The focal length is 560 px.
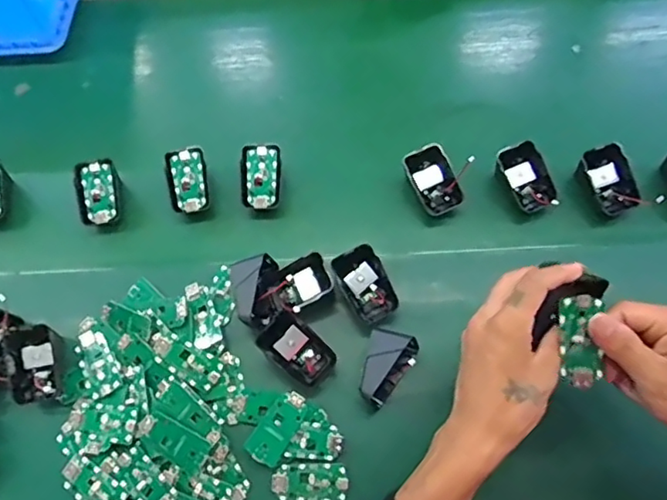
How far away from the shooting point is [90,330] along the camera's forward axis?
539mm

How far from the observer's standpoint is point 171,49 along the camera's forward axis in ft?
2.327

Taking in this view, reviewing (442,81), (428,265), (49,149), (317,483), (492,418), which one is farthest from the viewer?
(442,81)

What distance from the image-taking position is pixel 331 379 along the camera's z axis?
1.709 ft

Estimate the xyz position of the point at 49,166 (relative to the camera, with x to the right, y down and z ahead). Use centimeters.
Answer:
(-33.2, -9.8, 65.0)

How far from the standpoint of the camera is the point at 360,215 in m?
0.821

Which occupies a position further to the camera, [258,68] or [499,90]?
[499,90]

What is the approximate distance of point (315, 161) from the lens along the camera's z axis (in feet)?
2.596

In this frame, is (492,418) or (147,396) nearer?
(492,418)

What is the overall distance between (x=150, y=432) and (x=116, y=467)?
0.042 m

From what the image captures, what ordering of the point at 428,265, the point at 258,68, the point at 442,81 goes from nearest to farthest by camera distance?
the point at 428,265, the point at 258,68, the point at 442,81

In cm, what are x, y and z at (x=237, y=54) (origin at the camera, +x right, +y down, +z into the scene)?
(-12.5, -25.4, 72.1)

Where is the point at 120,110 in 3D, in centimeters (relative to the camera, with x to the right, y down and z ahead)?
(-26.9, -17.6, 70.4)

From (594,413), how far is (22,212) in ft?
2.066

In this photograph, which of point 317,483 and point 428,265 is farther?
point 428,265

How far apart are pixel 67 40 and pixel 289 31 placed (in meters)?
0.283

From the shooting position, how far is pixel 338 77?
0.750 meters

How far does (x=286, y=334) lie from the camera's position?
1.708 ft

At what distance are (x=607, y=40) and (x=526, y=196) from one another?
1.123 feet

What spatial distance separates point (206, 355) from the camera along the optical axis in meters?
0.515

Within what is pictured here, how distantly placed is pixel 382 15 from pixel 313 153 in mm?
202

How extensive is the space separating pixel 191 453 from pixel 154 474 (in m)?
0.038

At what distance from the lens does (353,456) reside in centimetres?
49.0
